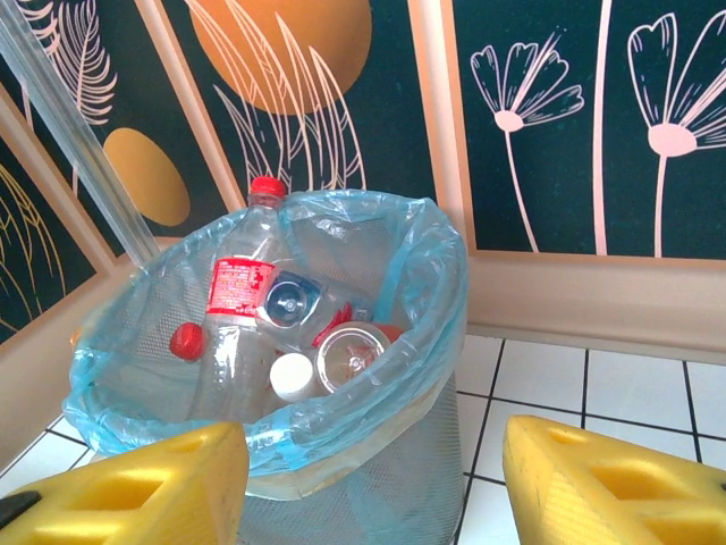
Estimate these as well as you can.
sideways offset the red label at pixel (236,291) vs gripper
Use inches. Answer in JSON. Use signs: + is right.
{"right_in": -4.0}
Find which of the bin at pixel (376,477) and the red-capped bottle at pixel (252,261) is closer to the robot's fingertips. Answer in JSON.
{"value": "bin"}
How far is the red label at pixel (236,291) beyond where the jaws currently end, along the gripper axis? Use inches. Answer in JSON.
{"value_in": 9.5}
